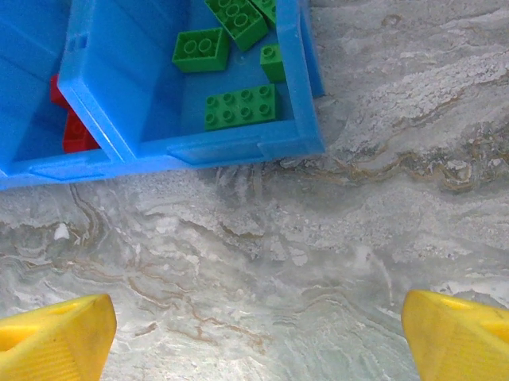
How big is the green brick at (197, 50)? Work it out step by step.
Real size ≈ 5.3 cm
Opposite edges: (174, 52), (229, 48)
Size in pixels = √((229 - 174)² + (52 - 48)²) = 55 px
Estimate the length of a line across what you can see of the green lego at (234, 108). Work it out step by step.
Real size ≈ 6.4 cm
Opposite edges: (205, 113), (279, 101)
Size in pixels = √((279 - 205)² + (113 - 101)²) = 75 px
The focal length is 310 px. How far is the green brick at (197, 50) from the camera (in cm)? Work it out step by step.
Distance from the camera = focal length × real size / size in pixels = 310 × 5.3 / 55 = 29.9 cm
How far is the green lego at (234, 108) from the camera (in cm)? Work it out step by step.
Distance from the camera = focal length × real size / size in pixels = 310 × 6.4 / 75 = 26.5 cm
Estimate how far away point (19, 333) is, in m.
0.071
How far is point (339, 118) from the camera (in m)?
0.251
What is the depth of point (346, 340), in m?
0.213
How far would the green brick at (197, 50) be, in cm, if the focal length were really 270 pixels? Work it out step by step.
Distance from the camera = focal length × real size / size in pixels = 270 × 5.3 / 55 = 26.0 cm
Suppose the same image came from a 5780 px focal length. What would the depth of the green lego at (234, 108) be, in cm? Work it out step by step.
Distance from the camera = focal length × real size / size in pixels = 5780 × 6.4 / 75 = 493.2 cm
